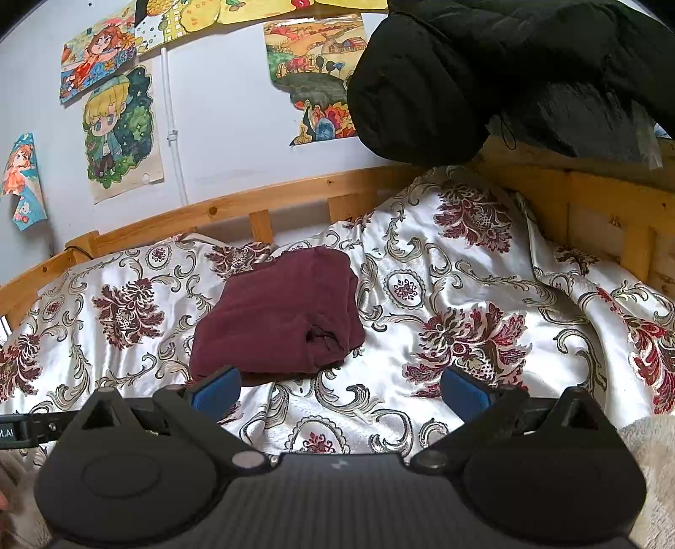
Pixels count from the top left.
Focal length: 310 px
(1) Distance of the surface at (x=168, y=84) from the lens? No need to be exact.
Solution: 60 cm.
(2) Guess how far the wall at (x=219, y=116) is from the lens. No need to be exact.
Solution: 66 cm.
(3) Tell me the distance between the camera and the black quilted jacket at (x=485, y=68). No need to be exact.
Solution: 33 cm.
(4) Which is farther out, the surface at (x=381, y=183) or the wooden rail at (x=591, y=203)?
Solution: The surface at (x=381, y=183).
